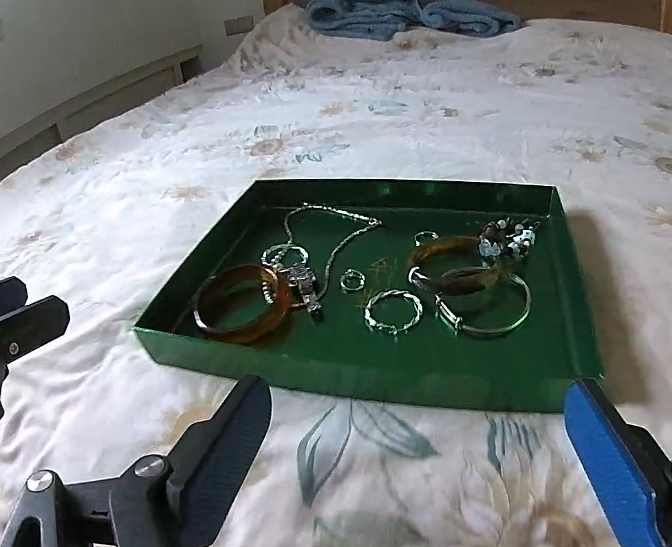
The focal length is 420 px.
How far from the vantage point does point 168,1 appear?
5.443 feet

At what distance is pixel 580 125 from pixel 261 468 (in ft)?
2.024

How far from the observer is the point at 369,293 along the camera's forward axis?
1.024 feet

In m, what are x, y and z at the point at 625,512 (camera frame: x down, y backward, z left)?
(0.051, -0.063, -0.057)

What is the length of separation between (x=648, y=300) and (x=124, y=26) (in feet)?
6.650

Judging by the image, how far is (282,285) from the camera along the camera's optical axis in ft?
1.040

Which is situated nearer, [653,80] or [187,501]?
[187,501]

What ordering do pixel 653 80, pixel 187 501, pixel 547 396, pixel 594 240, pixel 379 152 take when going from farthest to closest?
pixel 653 80 → pixel 379 152 → pixel 594 240 → pixel 547 396 → pixel 187 501

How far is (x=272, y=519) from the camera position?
7.37 inches

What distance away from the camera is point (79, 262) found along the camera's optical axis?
434mm

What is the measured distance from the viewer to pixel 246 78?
121.7 centimetres

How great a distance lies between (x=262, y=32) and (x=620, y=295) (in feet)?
5.176

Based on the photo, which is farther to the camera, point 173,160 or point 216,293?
point 173,160

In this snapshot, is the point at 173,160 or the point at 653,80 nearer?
the point at 173,160

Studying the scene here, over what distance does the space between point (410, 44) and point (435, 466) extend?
1.359m

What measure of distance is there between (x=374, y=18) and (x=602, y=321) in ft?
4.489

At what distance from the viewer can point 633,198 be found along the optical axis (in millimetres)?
352

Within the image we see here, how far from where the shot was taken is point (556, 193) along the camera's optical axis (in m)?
0.333

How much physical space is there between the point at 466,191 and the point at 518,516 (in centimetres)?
28.4

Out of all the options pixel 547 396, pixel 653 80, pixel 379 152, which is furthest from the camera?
pixel 653 80

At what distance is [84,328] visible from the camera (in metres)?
0.335

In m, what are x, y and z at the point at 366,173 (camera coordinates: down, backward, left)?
(-0.113, -0.475, -0.034)

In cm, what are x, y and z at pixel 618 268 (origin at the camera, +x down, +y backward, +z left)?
(-0.3, -27.7, -21.8)
